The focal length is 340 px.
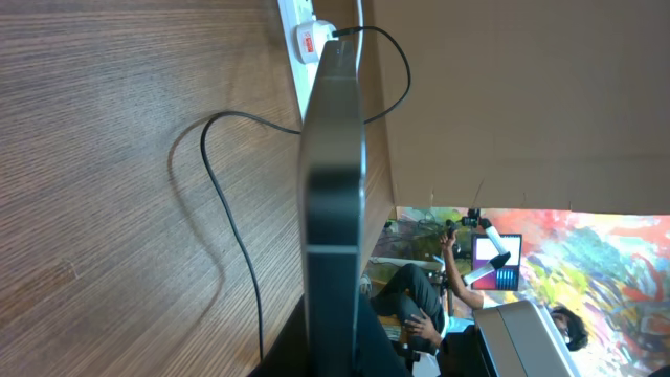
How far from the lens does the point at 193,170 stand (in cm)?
31.8

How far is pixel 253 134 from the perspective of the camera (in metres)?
0.397

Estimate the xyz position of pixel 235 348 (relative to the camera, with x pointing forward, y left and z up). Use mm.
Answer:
(379, 113, -178)

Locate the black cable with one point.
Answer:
[226,208]

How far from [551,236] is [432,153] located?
2.068m

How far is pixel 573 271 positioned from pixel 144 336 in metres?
2.946

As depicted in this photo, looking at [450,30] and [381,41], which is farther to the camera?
[381,41]

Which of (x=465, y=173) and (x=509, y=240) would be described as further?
(x=509, y=240)

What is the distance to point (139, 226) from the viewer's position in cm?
27.0

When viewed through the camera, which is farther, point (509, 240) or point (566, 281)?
point (566, 281)

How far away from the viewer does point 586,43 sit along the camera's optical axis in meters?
0.658

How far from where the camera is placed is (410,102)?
0.831m

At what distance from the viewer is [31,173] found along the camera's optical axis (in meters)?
0.204

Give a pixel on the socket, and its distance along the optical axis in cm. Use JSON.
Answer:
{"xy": [288, 15], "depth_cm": 43.4}

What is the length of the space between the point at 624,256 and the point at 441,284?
1423 mm

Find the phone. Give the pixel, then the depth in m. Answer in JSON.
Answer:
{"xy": [333, 189], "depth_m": 0.049}

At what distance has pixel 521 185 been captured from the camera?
2.733ft

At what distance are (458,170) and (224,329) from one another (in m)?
0.700

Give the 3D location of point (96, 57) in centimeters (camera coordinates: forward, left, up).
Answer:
(23.6, 16.8, 9.3)

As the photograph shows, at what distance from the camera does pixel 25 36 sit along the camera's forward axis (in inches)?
7.86
